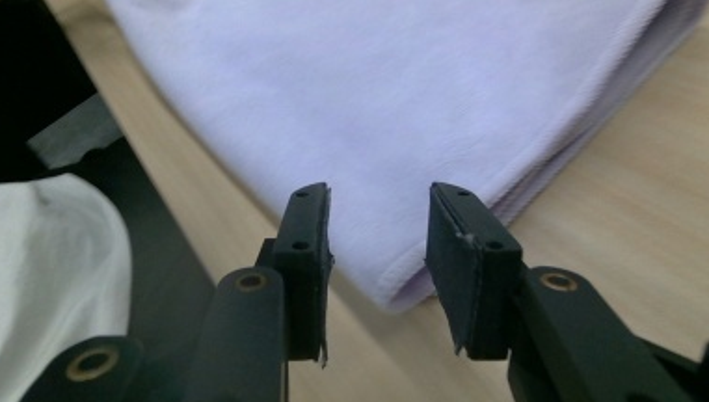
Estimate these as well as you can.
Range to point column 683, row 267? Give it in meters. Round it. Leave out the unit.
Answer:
0.13
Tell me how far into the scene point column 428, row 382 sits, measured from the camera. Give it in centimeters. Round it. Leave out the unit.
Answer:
13
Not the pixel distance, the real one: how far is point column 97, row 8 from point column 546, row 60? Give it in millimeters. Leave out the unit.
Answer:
437
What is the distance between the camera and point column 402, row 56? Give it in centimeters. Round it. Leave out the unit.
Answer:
22
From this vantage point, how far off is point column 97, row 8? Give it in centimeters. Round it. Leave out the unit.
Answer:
40
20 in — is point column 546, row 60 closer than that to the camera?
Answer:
yes
